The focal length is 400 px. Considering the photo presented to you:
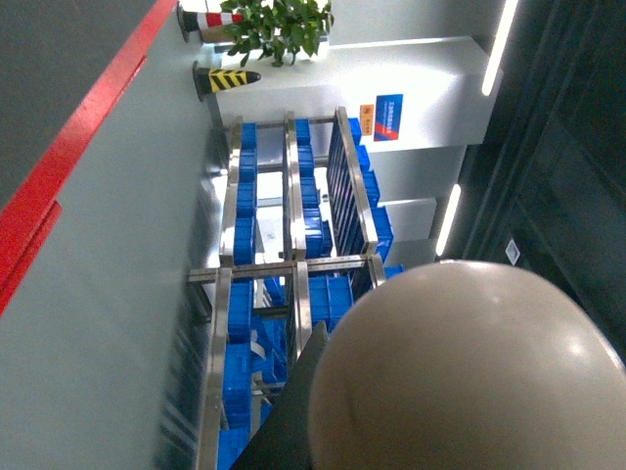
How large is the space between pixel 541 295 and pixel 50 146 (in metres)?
0.307

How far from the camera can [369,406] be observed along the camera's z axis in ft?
0.237

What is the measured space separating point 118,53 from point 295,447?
428 millimetres

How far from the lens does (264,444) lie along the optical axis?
0.082 m

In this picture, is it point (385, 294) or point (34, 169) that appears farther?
point (34, 169)

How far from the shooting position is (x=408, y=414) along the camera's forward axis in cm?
6.8

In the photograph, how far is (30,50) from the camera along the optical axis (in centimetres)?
25.9

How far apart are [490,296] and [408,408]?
0.090 ft

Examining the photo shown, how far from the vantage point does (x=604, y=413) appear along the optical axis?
0.212 feet

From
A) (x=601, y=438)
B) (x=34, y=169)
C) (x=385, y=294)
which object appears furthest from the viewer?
(x=34, y=169)

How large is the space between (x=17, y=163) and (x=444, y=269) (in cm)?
26.5

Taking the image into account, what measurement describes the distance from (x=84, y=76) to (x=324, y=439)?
0.356 meters

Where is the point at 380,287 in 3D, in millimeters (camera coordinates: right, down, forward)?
(13, 10, 88)

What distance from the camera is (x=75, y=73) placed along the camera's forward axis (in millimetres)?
306

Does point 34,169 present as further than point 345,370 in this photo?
Yes

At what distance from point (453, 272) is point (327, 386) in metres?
0.036

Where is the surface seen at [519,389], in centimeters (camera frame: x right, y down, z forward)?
(3.3, 2.5, 6.6)

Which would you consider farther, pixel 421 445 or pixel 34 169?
pixel 34 169

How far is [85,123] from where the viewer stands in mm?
313

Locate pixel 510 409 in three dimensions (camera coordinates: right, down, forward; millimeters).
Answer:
(31, 28, 65)

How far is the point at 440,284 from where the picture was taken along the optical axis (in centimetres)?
8.1

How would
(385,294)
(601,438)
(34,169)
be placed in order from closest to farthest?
1. (601,438)
2. (385,294)
3. (34,169)

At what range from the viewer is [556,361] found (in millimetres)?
68
